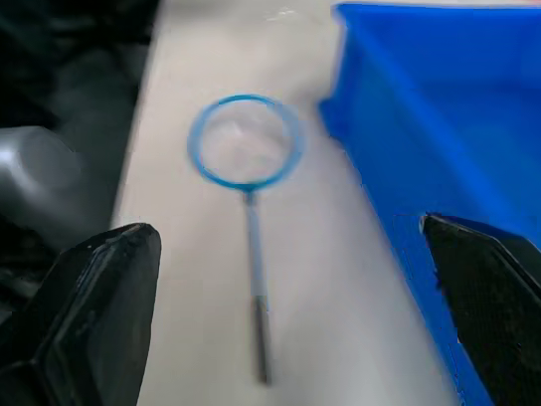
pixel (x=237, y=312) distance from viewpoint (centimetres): 19
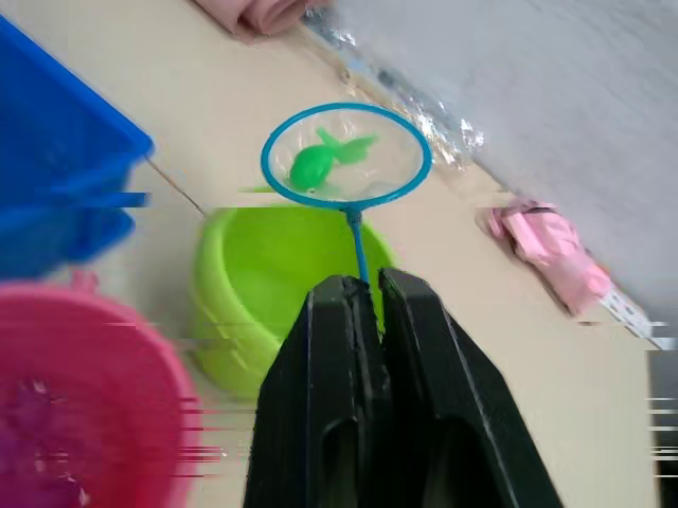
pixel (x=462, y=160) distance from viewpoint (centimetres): 58
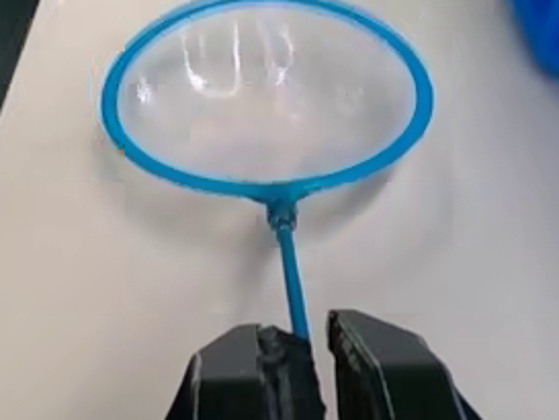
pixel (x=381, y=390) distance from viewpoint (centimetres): 7
